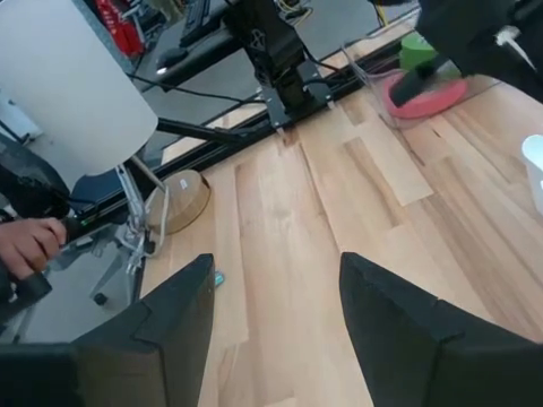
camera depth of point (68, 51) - 466 mm
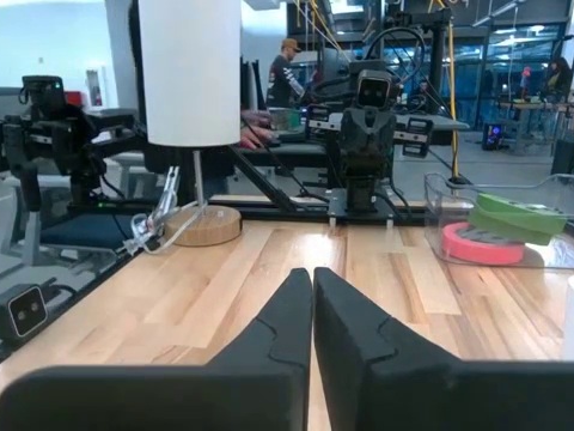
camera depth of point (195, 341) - 407 mm
